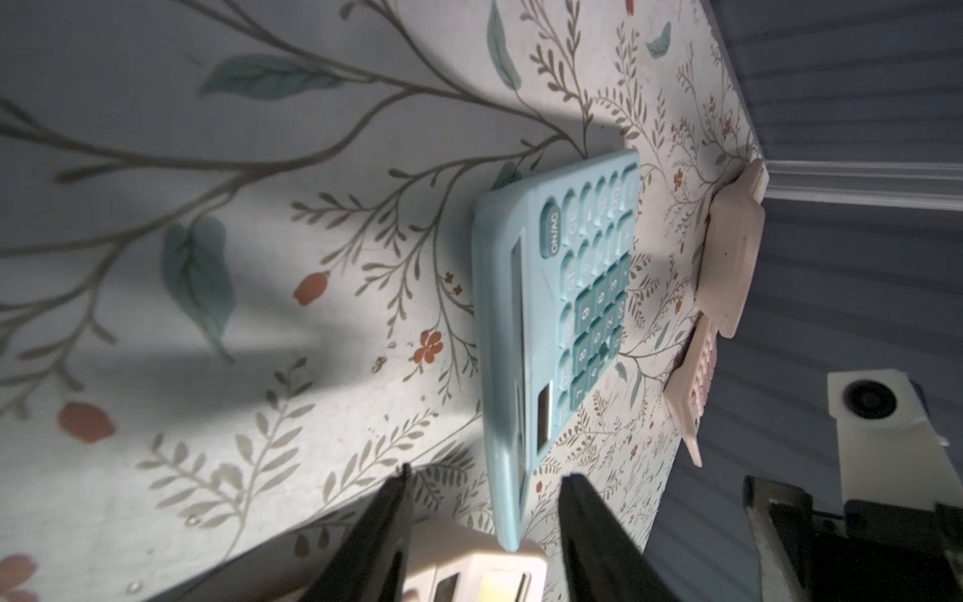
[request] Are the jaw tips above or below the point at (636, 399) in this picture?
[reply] below
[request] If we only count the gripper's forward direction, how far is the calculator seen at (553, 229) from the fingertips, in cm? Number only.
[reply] 5
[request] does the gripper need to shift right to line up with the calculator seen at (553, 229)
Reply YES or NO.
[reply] YES
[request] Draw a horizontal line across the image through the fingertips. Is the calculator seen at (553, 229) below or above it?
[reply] above
